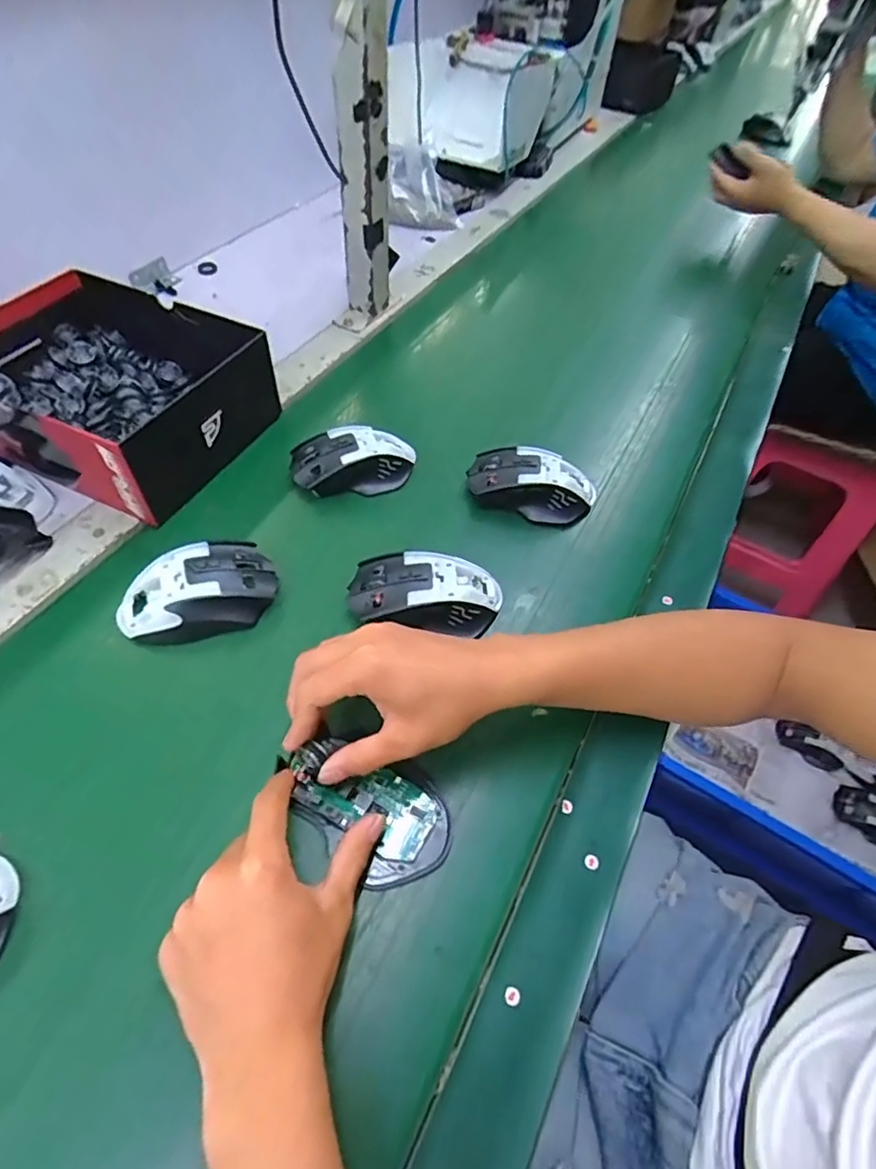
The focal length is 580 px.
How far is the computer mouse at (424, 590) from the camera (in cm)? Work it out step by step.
Edge pixels: (349, 584), (502, 602)
Physical size ≈ 12.0 cm
Size in the image = √((502 − 349)² + (602 − 584)²) = 154 px
Depth = focal length × physical size / size in the image = 580 × 12.0 / 154 = 45.2 cm
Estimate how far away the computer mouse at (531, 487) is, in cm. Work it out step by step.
Edge pixels: (470, 465), (593, 506)
Physical size ≈ 11.8 cm
Size in the image = √((593 − 470)² + (506 − 465)²) = 130 px
Depth = focal length × physical size / size in the image = 580 × 11.8 / 130 = 52.6 cm
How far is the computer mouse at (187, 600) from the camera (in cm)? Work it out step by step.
Edge pixels: (114, 619), (280, 581)
Physical size ≈ 12.8 cm
Size in the image = √((280 − 114)² + (619 − 581)²) = 170 px
Depth = focal length × physical size / size in the image = 580 × 12.8 / 170 = 43.7 cm
